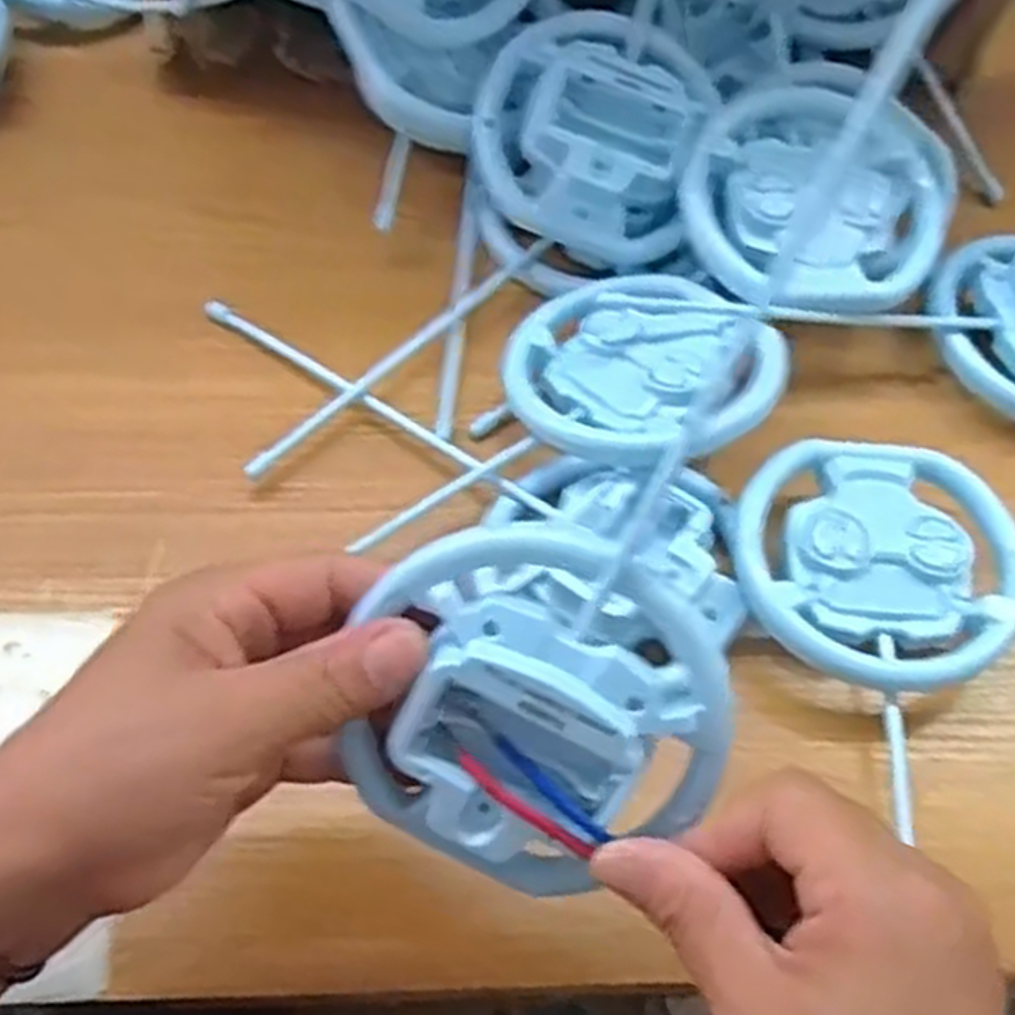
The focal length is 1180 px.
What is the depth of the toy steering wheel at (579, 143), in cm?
48.7
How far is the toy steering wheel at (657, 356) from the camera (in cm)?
46.0
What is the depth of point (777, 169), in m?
0.457
